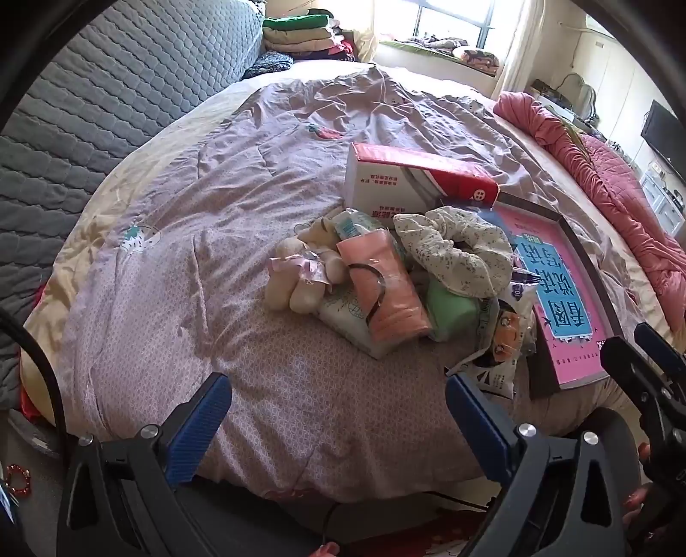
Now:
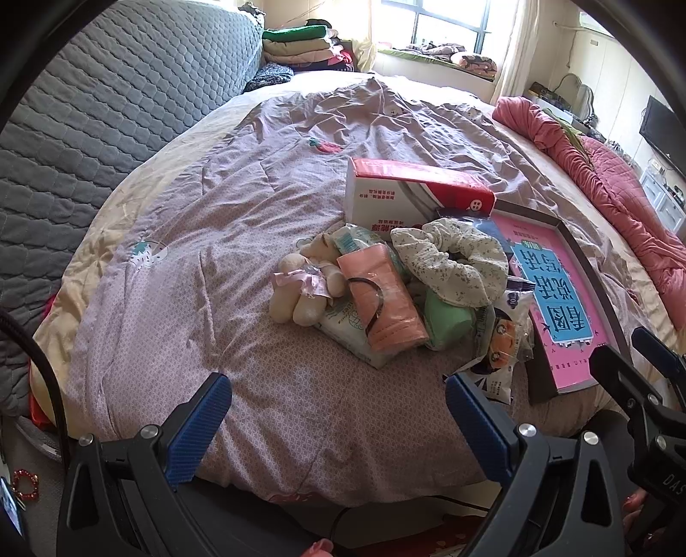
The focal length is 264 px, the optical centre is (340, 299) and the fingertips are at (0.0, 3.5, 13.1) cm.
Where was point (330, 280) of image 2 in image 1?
[330, 266]
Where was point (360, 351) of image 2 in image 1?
[360, 340]
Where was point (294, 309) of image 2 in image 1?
[291, 296]
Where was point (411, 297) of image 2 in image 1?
[414, 286]
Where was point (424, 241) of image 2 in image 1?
[429, 228]
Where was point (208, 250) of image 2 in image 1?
[202, 234]
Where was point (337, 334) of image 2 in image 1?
[335, 322]
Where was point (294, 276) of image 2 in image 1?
[291, 261]
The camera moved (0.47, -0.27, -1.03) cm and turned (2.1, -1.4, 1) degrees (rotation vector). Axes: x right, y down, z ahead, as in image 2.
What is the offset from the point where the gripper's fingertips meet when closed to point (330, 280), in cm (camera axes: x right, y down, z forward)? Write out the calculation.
In image 1: (330, 266)
Lens distortion: small
Without the rotation = (330, 266) rotated by (-2.1, 1.4, -1) degrees = (336, 276)
Shift in x = 336 - 330 = 6 px, too small to triangulate
Depth ~ 23.0 cm
Right of the camera = (x - centre x) * depth / focal length = (330 - 340) * 23.0 / 264 = -0.9 cm
Down from the camera = (y - centre y) * depth / focal length = (280 - 299) * 23.0 / 264 = -1.7 cm
From the fingertips = (right, down, depth) - fingertips = (-0.9, -1.7, 23.0) - (0.0, 3.5, 13.1) = (-0.9, -5.2, 9.9) cm
Would closing now pinch that exact spot? no
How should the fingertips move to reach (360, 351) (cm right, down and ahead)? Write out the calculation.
In image 1: (360, 340)
Lens distortion: small
Without the rotation = (360, 340) rotated by (-2.1, 1.4, -1) degrees = (367, 350)
Shift in x = 367 - 360 = 7 px, too small to triangulate
Depth ~ 21.5 cm
Right of the camera = (x - centre x) * depth / focal length = (360 - 340) * 21.5 / 264 = 1.6 cm
Down from the camera = (y - centre y) * depth / focal length = (351 - 299) * 21.5 / 264 = 4.2 cm
From the fingertips = (right, down, depth) - fingertips = (1.6, 4.2, 21.5) - (0.0, 3.5, 13.1) = (1.6, 0.7, 8.4) cm
Would closing now pinch that exact spot? no
